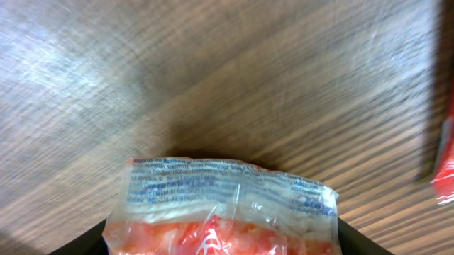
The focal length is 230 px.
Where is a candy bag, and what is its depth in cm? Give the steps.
Position in the image: (202, 206)
Endpoints: (116, 206), (335, 206)
Span in pixels = 335 − 116 = 219 px
Actual span ≈ 7.2 cm
Distance = focal length × actual span / span in pixels = 230 × 7.2 / 219 = 7.6 cm
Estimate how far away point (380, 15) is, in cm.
6.8
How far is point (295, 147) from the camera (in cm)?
9.1
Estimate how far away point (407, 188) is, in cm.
10.6
